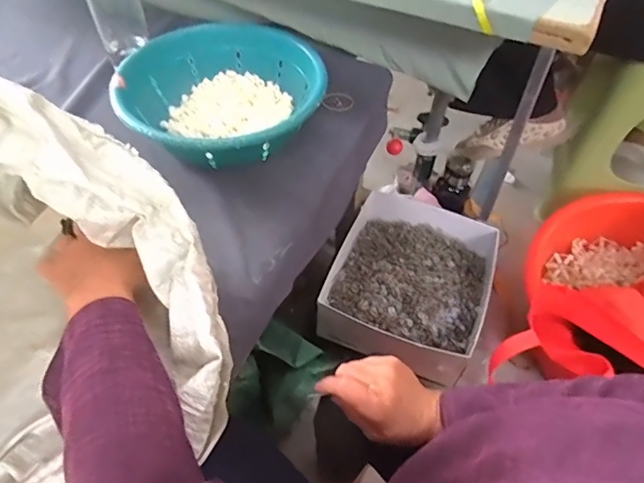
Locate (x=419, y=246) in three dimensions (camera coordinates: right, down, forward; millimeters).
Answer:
(203, 10, 974)

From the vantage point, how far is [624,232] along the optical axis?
3.631 ft

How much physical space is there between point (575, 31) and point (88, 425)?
569 millimetres

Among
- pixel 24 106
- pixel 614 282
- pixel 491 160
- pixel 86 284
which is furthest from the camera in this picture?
pixel 491 160

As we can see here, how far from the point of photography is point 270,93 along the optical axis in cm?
69.3

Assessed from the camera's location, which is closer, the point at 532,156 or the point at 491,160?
the point at 491,160

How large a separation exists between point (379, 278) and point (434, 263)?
0.127m

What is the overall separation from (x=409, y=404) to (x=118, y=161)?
33.6 centimetres

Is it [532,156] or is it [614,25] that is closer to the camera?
[614,25]

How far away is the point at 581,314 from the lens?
2.455 ft

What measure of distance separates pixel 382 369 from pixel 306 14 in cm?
57.9

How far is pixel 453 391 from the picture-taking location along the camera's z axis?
473mm

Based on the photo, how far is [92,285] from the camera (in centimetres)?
40.6

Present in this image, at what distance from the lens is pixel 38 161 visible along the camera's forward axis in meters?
0.342

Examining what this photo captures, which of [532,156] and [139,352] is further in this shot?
[532,156]

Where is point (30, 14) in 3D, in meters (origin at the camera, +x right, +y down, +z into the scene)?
(-0.569, -0.444, 0.920)

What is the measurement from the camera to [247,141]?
0.531 meters

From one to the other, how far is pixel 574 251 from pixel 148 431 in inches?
43.80

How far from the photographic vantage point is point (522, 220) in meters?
1.301

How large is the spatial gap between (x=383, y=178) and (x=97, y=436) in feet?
3.995

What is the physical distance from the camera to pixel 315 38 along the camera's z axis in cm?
79.2

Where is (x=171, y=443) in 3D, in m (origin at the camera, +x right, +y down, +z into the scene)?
(-0.094, 0.126, 0.295)

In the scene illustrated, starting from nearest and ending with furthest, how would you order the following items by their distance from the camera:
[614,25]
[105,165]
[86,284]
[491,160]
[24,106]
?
[24,106]
[105,165]
[86,284]
[614,25]
[491,160]
